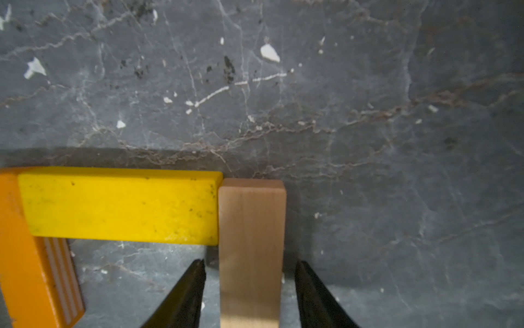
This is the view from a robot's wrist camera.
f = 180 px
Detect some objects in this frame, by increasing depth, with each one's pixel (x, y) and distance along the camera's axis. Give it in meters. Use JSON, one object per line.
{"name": "brown wooden block", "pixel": [252, 212], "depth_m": 0.076}
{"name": "yellow wooden block", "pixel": [176, 207], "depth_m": 0.080}

